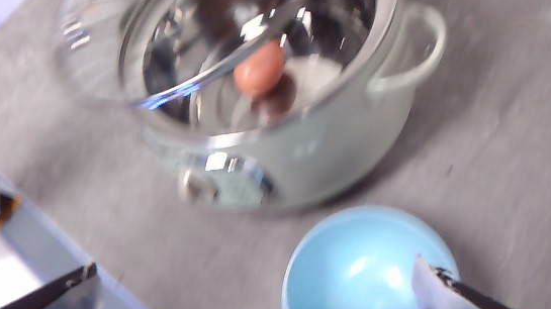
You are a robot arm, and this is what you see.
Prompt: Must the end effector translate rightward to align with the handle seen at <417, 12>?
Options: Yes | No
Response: Yes

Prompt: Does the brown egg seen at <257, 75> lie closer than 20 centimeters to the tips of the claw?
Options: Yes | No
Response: No

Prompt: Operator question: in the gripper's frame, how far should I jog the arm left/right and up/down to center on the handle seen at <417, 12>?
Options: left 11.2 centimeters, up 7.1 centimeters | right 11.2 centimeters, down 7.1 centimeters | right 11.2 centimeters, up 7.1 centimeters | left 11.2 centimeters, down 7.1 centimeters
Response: right 11.2 centimeters, up 7.1 centimeters

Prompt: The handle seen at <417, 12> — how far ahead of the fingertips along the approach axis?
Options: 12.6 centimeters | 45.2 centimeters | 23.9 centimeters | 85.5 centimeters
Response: 23.9 centimeters

